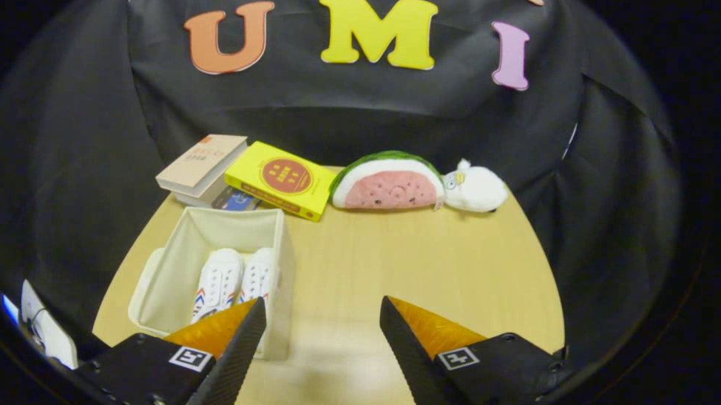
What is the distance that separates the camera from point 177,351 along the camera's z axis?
5.3 cm

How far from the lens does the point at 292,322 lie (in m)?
0.353

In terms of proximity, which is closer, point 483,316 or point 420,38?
point 483,316

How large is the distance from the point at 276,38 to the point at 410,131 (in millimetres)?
569

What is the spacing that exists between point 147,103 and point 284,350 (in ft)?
3.401

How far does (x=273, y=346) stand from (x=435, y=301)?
0.319 meters

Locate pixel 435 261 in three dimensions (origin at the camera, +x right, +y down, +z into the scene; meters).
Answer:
(0.170, 0.151, 0.502)

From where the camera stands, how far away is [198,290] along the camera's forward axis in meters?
0.333

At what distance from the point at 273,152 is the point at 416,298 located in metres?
0.553

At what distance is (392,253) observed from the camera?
20.08 inches

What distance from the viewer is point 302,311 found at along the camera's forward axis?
0.374 meters

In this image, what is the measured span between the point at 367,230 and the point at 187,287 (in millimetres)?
418

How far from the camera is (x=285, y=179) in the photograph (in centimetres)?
56.9

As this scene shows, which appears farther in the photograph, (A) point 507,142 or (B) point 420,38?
(A) point 507,142

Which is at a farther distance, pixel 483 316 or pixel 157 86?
pixel 157 86

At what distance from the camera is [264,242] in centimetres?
41.5

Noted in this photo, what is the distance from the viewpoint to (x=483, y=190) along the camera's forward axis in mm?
586

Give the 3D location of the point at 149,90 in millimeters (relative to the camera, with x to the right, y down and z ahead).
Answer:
(-774, -497, 522)

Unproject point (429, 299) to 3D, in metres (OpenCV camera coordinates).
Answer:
(0.142, 0.218, 0.422)

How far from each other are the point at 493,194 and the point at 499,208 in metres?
0.147

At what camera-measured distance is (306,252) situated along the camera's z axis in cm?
48.4
